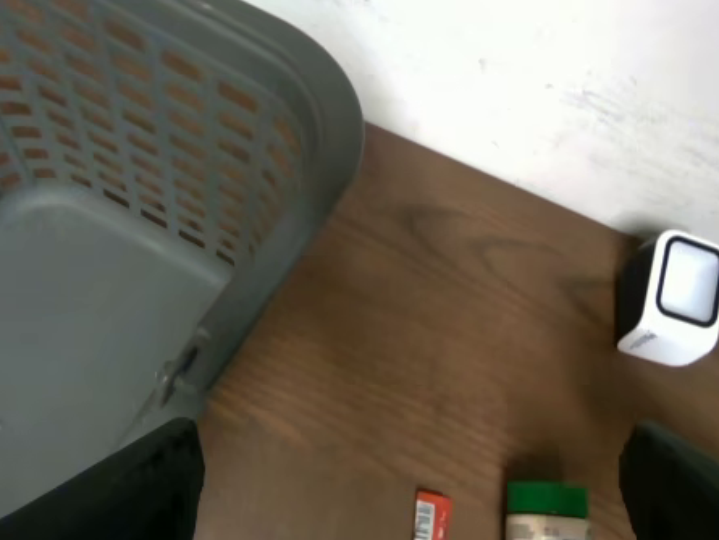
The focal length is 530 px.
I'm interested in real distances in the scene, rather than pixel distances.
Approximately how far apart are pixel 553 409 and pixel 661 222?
262 mm

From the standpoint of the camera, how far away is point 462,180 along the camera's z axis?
59.6 centimetres

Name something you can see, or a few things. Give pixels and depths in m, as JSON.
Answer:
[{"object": "basket", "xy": [99, 214], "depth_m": 0.506}]

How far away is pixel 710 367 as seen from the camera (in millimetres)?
555

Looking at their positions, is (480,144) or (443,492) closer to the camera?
(443,492)

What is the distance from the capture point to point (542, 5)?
41.8cm

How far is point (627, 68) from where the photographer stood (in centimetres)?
43.5

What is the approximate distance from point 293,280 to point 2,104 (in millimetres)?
264

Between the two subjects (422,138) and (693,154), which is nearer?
(693,154)

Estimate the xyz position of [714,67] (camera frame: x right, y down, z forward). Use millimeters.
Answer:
(295, -169, 405)

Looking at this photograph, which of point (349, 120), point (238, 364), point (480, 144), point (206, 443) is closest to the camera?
point (349, 120)

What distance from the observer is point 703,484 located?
66 mm

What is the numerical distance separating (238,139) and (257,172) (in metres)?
0.025

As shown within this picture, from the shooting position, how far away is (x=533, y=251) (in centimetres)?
57.4

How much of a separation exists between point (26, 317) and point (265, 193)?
0.249 meters

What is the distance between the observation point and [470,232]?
1.867 feet

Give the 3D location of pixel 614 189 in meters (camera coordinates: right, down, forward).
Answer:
(0.287, -0.090, 0.562)

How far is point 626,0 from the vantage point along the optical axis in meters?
0.388
